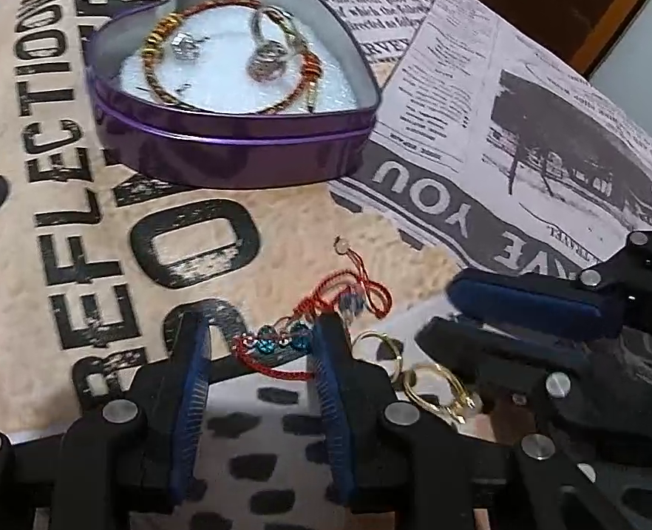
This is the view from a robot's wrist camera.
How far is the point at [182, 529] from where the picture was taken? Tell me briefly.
Somewhere near 3.6 inches.
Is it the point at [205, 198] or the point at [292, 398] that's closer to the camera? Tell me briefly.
The point at [292, 398], I think.
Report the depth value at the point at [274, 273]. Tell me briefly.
Around 5.6 inches.
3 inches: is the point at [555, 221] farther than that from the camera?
yes
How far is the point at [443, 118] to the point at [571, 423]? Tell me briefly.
That's roughly 5.7 inches.
